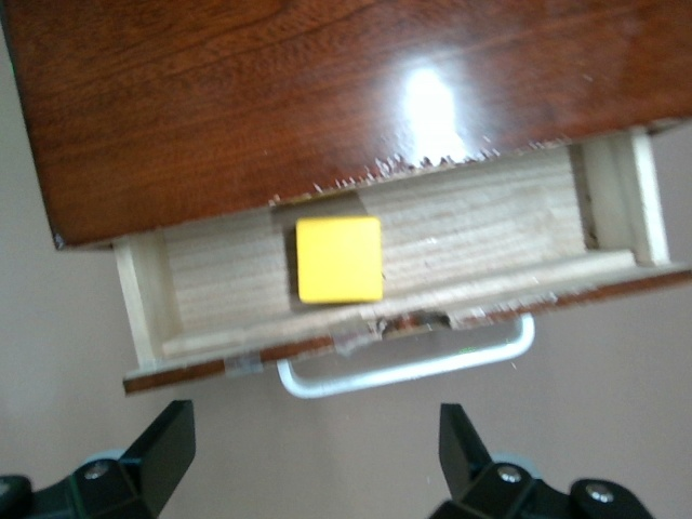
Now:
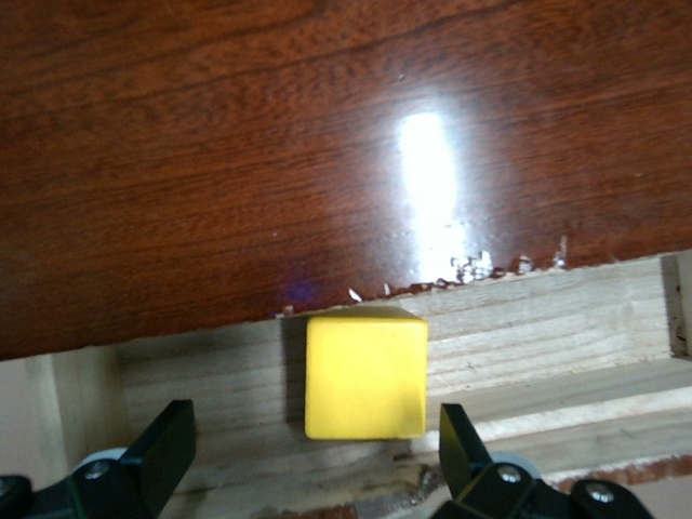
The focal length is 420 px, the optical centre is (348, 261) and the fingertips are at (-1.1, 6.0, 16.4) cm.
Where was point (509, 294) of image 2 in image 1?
[453, 208]
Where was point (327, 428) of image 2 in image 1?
[314, 293]
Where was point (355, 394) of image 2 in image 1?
[331, 269]
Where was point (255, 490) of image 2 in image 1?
[268, 338]
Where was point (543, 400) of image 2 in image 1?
[473, 277]
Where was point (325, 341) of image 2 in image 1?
[309, 234]
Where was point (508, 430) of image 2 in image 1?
[446, 296]
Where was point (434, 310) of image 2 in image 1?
[396, 223]
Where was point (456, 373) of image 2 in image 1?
[416, 270]
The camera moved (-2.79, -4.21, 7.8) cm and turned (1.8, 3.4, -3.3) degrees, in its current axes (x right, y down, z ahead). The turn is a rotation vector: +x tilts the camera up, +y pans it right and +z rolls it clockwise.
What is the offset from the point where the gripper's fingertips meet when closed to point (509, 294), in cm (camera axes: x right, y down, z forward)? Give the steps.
Same point in image 1: (453, 208)
Lens distortion: small
Corrected for the turn = (453, 208) rotated by (-1.8, -3.4, 3.3) degrees = (429, 227)
Disparity in x = 429 - 509 = -80 px
Pixels from centre = 429 - 348 = 81 px
Depth = (focal length * move right - pixels from centre * move ahead) / disparity = (420 * (-2.79) - 81 * 7.8) / (-80) = (-1171.8 - 631.8) / (-80) = -1803.6 / (-80) = 22.5 cm
Right of the camera = (x - centre x) * depth / focal length = (509 - 348) * 22.5 / 420 = 8.6 cm
Down from the camera = (y - centre y) * depth / focal length = (294 - 261) * 22.5 / 420 = 1.8 cm
From the fingertips = (right, down, depth) - fingertips = (8.6, 1.8, 22.5) - (-1.1, 6.0, 16.4) = (9.7, -4.2, 6.1) cm
Between the fingers? no
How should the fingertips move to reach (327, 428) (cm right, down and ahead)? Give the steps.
Same point in image 1: (314, 293)
Lens distortion: small
Corrected for the turn = (314, 293) rotated by (-1.8, -3.4, 3.3) degrees = (286, 304)
Disparity in y = 304 - 428 = -124 px
Pixels from centre = 304 - 261 = 43 px
Depth = (focal length * move down - pixels from centre * move ahead) / disparity = (420 * (-4.21) - 43 * 7.8) / (-124) = (-1768.2 - 335.4) / (-124) = -2103.6 / (-124) = 17.0 cm
Right of the camera = (x - centre x) * depth / focal length = (327 - 348) * 17.0 / 420 = -0.8 cm
Down from the camera = (y - centre y) * depth / focal length = (428 - 261) * 17.0 / 420 = 6.8 cm
From the fingertips = (right, down, depth) - fingertips = (-0.8, 6.8, 17.0) - (-1.1, 6.0, 16.4) = (0.3, 0.8, 0.6) cm
Between the fingers? yes
